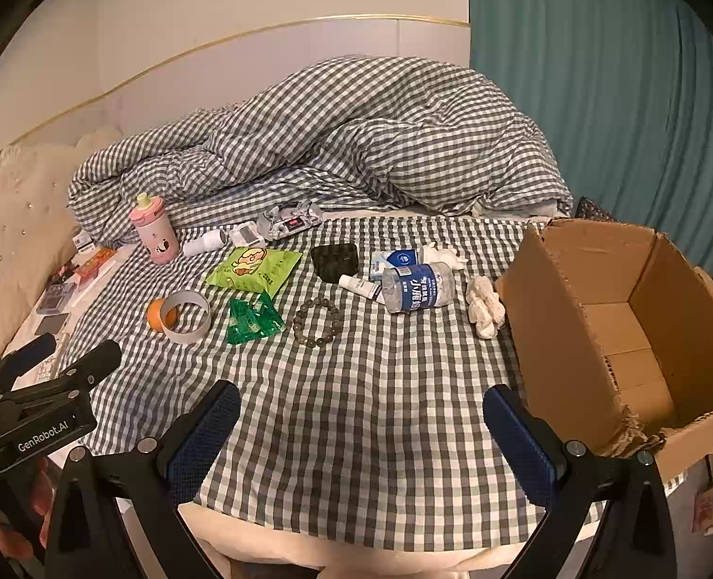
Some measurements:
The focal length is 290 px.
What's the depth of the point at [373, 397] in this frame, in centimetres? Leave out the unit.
31.2

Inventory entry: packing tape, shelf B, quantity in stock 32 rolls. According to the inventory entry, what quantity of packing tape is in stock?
32 rolls

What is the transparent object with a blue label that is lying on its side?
A plastic bottle

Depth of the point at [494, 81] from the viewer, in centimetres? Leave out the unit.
105.0

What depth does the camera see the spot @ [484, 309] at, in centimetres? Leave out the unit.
34.6

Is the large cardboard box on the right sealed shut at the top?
No, the cardboard box is open.

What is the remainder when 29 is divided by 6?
The remainder is 5.

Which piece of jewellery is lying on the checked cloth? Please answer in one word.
Bracelet

